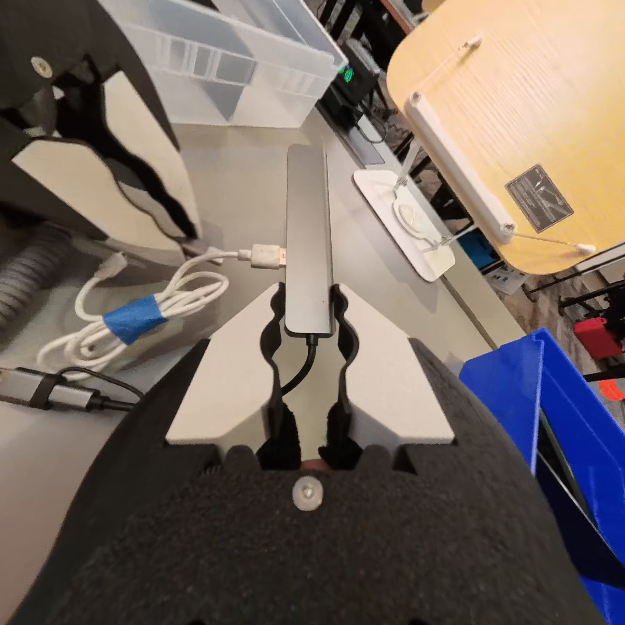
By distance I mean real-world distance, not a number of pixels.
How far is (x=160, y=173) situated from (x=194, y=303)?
7.6 cm

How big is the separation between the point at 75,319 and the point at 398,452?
0.20m

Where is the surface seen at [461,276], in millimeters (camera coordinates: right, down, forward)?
(287, -70, 507)

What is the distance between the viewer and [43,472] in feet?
0.42

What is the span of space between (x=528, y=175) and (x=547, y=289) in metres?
4.35

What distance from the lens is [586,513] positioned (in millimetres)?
274

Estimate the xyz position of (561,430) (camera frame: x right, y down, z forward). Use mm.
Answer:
(325, 154, 343)

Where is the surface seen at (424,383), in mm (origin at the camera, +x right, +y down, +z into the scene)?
(33, 21, 76)

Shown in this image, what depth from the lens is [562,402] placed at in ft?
1.08

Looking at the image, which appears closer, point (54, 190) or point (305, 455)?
point (54, 190)

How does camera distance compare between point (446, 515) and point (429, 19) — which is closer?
point (446, 515)

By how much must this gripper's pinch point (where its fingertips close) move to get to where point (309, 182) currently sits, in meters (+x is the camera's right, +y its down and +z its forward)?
(-0.001, -0.071, 0.021)

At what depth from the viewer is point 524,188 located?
1.012 feet

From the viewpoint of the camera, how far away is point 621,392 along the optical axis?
1261mm

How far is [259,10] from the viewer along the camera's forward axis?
366 millimetres

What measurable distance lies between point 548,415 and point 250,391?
1.431 ft

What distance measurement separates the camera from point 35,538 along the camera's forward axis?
12.0 centimetres

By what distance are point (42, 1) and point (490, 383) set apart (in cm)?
40.2

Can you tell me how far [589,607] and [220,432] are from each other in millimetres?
71

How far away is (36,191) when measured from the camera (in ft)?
0.34

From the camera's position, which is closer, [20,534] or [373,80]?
[20,534]

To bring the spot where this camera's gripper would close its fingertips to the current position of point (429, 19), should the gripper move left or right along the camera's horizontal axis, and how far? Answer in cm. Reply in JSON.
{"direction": "right", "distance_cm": 14.2}

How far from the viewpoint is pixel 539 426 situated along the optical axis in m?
0.31

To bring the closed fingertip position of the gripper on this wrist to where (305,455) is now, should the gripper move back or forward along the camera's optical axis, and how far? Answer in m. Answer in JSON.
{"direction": "forward", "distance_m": 0.050}

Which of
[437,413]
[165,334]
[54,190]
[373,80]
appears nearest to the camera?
[437,413]

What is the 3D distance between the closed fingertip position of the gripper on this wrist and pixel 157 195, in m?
0.11

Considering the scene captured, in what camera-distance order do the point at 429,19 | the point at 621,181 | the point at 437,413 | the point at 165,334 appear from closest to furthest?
1. the point at 437,413
2. the point at 165,334
3. the point at 621,181
4. the point at 429,19
